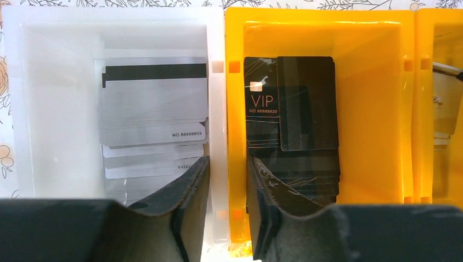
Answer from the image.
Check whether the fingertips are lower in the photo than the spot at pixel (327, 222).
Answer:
no
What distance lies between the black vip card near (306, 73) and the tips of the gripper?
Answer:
11.7 cm
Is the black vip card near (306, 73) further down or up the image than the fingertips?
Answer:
up
